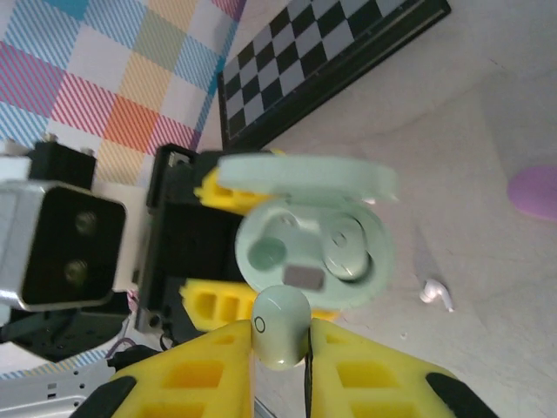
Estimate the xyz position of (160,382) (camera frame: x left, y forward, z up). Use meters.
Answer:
(0.021, 0.062, -0.032)

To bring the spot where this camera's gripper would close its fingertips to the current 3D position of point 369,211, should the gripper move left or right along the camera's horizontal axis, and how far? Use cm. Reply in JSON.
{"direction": "right", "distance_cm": 3.1}

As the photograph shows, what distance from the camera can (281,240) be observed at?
5.10 inches

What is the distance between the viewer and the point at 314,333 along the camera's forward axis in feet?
0.264

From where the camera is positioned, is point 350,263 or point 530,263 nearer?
point 350,263

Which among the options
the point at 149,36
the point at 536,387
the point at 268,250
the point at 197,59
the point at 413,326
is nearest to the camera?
the point at 268,250

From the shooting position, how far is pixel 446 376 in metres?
0.063

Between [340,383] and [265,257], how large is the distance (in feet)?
0.242

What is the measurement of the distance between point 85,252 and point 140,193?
5.4cm

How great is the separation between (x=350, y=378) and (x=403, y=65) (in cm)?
41.8

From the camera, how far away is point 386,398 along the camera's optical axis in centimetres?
5.7

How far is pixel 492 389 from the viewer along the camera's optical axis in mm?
276

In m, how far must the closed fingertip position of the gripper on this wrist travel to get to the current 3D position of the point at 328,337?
0.018

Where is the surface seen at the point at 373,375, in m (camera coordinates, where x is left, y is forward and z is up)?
(-0.021, 0.071, -0.034)

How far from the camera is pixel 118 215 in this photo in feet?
0.454

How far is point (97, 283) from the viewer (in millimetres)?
130

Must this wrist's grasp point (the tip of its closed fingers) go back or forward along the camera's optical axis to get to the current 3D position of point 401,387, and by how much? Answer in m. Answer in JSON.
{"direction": "back", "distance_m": 0.033}

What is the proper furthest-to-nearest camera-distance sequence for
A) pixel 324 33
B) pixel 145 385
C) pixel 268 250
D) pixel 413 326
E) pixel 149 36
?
pixel 149 36, pixel 324 33, pixel 413 326, pixel 268 250, pixel 145 385

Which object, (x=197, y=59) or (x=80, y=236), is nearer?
(x=80, y=236)

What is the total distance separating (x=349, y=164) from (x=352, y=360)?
4.8 cm

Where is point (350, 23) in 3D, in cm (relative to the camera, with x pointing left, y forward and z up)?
(-9.5, 42.5, 23.4)

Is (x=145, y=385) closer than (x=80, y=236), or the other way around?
(x=145, y=385)

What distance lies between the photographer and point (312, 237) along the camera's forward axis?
0.124 m

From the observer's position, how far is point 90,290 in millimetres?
127

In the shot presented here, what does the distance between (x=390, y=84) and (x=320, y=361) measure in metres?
0.412

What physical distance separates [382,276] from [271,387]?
1.244 feet

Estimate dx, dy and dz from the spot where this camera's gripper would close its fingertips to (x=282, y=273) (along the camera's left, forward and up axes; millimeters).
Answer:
(-1, 33, 12)
